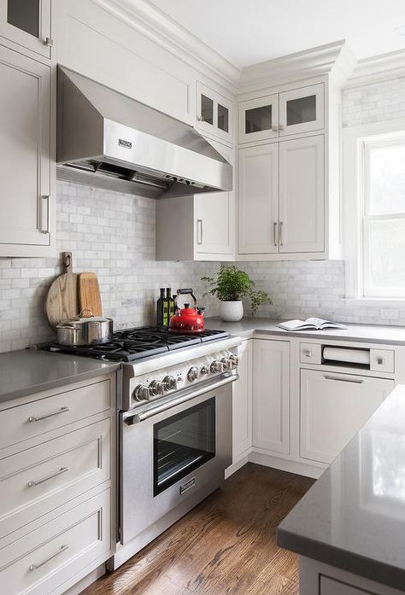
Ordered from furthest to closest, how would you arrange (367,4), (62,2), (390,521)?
1. (367,4)
2. (62,2)
3. (390,521)

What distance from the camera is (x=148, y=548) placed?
2223 mm

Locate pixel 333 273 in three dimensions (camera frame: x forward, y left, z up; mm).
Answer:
(3527, -1020, 186)

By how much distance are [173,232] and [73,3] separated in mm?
1421

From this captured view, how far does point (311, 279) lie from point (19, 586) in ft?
9.09

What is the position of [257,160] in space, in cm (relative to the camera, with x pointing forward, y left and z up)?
(342, -42, 104)

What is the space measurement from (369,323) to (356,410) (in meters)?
0.83

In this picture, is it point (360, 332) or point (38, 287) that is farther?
point (360, 332)

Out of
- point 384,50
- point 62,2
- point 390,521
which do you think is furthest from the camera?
point 384,50

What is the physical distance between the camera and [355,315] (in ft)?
11.2

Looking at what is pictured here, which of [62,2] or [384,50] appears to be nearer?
[62,2]

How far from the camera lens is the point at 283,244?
333 cm

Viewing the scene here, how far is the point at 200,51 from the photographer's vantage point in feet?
9.60

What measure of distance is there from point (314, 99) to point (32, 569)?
3166 mm

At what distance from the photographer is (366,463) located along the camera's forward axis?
0.90 meters

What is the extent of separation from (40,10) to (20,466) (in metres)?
1.91

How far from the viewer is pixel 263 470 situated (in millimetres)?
3109

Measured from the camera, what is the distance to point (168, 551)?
2197mm

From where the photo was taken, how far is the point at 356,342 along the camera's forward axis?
2748 millimetres

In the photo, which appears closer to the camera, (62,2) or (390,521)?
(390,521)

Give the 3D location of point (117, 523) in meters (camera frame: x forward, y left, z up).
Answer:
(2.04, 0.38, -1.02)

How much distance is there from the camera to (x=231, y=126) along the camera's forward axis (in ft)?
11.3

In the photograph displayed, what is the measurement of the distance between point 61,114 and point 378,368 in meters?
2.20
